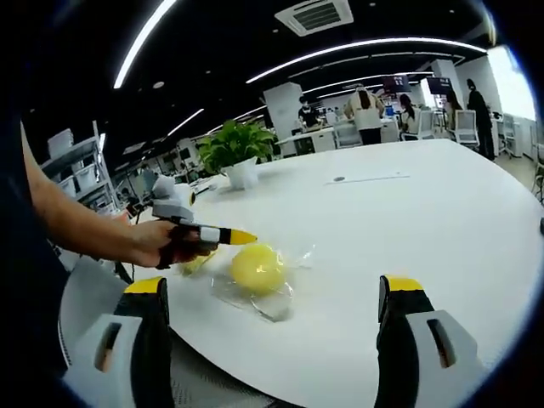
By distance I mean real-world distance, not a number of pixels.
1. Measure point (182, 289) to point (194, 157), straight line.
5691 millimeters
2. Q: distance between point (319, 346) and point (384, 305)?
127 millimeters
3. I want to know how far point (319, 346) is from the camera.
145 millimeters
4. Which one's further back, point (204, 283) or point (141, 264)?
point (204, 283)
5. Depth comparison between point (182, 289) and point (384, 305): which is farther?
point (182, 289)
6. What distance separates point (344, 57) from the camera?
3329 millimeters
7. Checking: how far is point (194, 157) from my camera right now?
5238 millimeters
